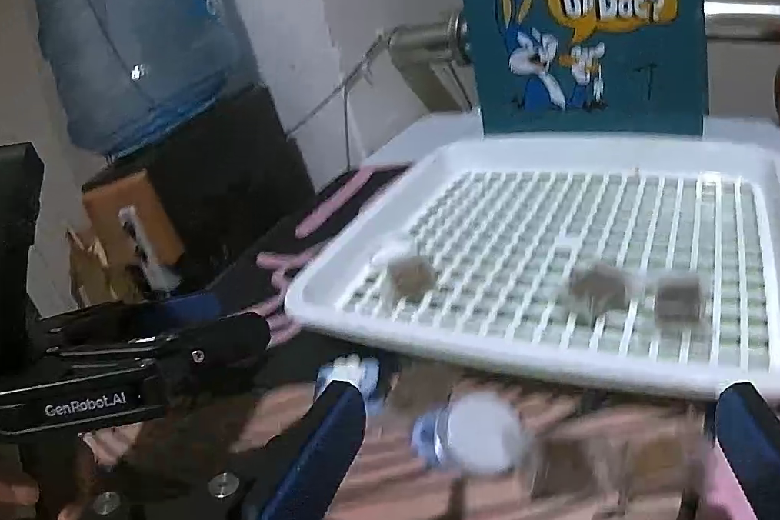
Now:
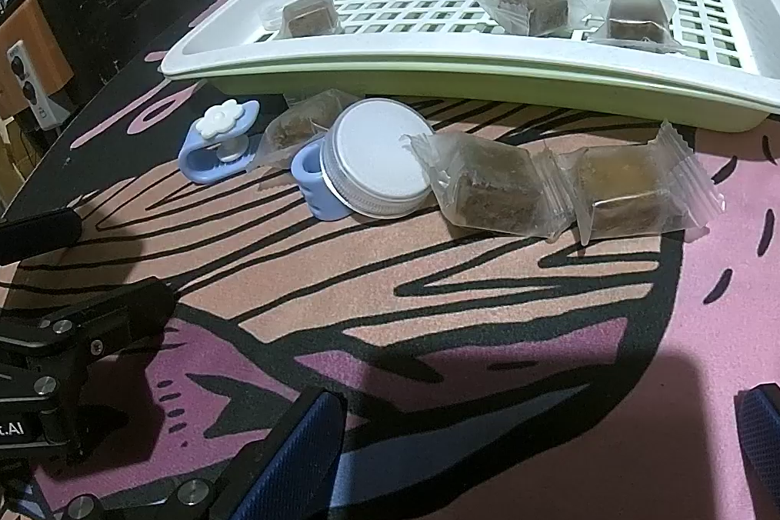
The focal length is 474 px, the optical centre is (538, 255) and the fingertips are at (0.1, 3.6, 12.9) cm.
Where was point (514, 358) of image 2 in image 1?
out of view
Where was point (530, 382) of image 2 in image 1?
out of view
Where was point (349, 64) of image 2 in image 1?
[452, 355]
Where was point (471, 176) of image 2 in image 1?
[545, 469]
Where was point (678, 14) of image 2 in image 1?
[720, 274]
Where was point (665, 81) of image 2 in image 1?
[694, 393]
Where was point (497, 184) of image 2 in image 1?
[562, 473]
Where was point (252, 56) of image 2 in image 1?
[371, 331]
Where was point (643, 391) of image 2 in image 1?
out of view
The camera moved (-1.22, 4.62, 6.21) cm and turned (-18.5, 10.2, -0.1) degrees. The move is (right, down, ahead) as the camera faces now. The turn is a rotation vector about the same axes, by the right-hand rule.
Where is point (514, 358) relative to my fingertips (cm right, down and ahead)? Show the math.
Same point in image 1: out of view, so can't triangulate
Estimated depth: about 12.2 cm
Right of the camera = (x - centre x) * depth / focal length = (514 - 538) * 12.2 / 474 = -0.6 cm
Down from the camera = (y - centre y) * depth / focal length = (358 - 255) * 12.2 / 474 = 2.7 cm
From the fingertips = (right, down, depth) - fingertips = (-0.6, 2.7, 12.2) - (0.1, 3.6, 12.9) = (-0.7, -0.9, -0.7) cm
Is that point where the fingertips would close? maybe
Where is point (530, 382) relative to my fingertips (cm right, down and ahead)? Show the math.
Same point in image 1: out of view, so can't triangulate
Estimated depth: about 11.7 cm
Right of the camera = (x - centre x) * depth / focal length = (530 - 538) * 11.7 / 474 = -0.2 cm
Down from the camera = (y - centre y) * depth / focal length = (382 - 255) * 11.7 / 474 = 3.1 cm
From the fingertips = (right, down, depth) - fingertips = (-0.2, 3.1, 11.7) - (0.1, 3.6, 12.9) = (-0.3, -0.5, -1.2) cm
Is that point where the fingertips would close? yes
